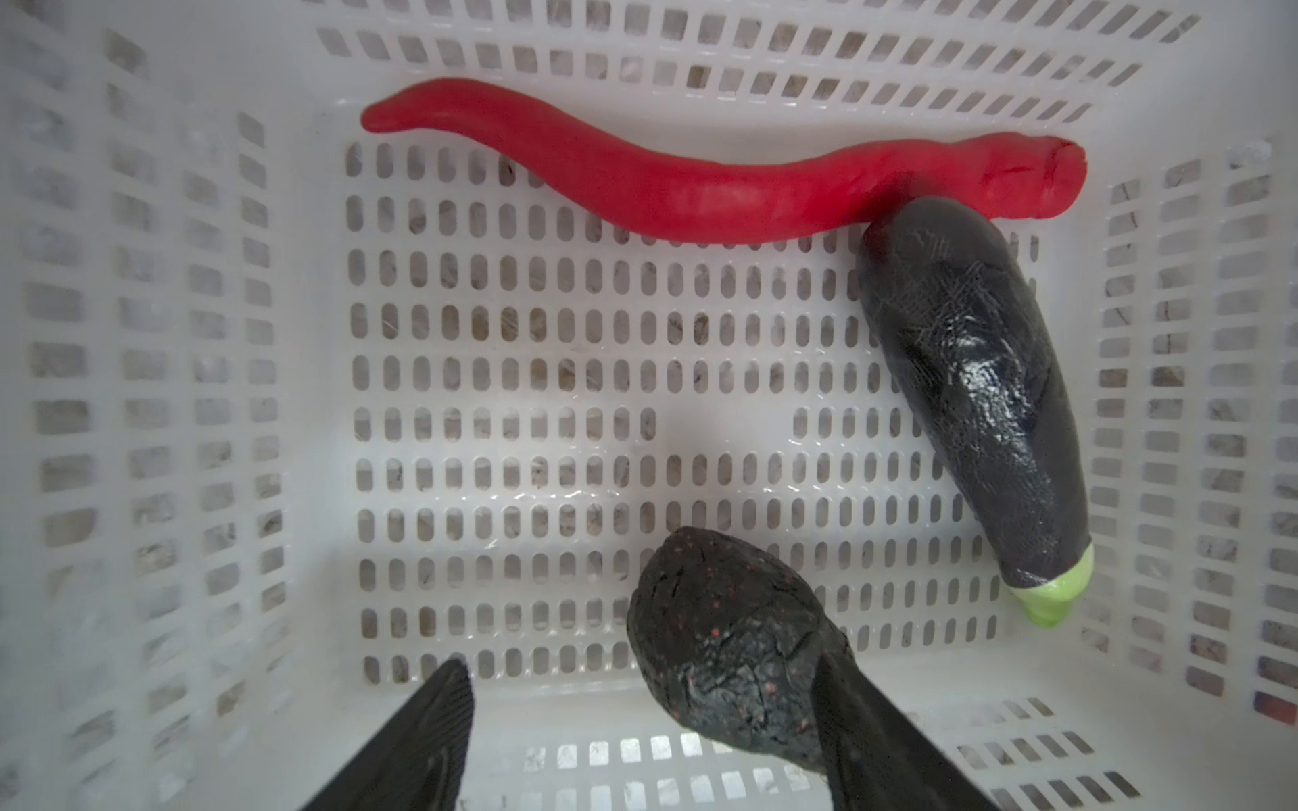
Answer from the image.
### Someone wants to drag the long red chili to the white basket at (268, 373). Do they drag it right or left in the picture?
left

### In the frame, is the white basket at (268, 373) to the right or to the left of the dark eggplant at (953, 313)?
left

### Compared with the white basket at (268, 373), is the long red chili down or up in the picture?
up

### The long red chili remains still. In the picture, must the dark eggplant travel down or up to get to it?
up

